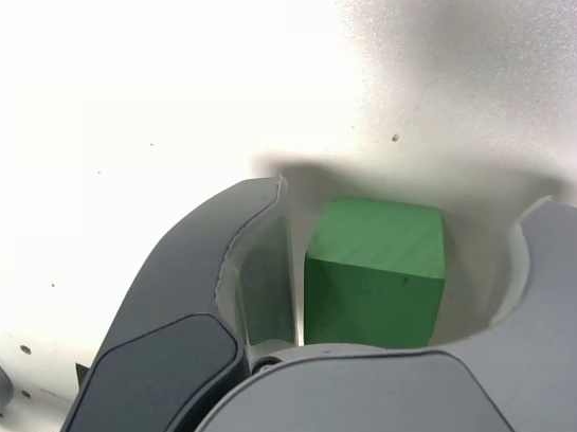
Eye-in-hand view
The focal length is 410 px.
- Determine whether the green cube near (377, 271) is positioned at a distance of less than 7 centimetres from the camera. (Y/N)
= N.
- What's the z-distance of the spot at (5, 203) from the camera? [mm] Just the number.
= 207
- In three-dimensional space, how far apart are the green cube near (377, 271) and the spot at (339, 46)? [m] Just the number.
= 0.069
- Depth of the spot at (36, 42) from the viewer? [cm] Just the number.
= 15.4
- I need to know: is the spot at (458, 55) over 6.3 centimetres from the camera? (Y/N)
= Y.
